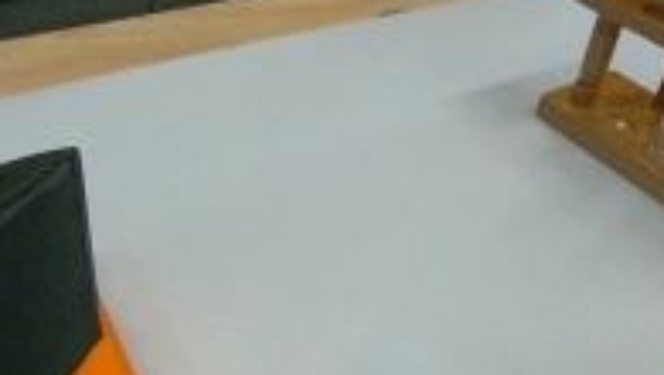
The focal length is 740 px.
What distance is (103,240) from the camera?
1.076 ft

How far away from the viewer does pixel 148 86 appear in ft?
1.38

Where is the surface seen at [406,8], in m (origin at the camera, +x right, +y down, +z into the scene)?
(0.059, -0.140, 0.571)

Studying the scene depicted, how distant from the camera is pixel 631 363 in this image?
0.967 feet

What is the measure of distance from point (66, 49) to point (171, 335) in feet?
0.87

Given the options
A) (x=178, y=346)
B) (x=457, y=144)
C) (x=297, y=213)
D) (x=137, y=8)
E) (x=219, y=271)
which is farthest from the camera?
(x=137, y=8)

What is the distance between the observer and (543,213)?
1.192 ft

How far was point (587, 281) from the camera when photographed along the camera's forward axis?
0.33 metres

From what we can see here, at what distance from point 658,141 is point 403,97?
14.5cm

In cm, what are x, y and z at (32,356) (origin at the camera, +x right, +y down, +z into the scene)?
(-3.1, 1.7, 7.9)

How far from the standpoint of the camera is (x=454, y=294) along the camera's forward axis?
317 millimetres

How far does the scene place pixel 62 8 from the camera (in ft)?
5.79

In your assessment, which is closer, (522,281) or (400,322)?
(400,322)

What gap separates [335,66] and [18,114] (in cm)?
17.9

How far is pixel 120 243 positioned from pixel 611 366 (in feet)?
0.69

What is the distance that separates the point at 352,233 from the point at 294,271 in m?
0.04

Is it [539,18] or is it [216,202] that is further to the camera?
[539,18]

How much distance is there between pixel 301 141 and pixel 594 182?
0.516ft

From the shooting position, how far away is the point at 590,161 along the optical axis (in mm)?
399

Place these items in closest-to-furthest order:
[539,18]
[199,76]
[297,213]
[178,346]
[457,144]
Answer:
[178,346] < [297,213] < [457,144] < [199,76] < [539,18]

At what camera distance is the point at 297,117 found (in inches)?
16.13

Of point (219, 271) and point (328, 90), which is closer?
point (219, 271)

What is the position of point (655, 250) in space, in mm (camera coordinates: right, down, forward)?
(156, 30, 347)
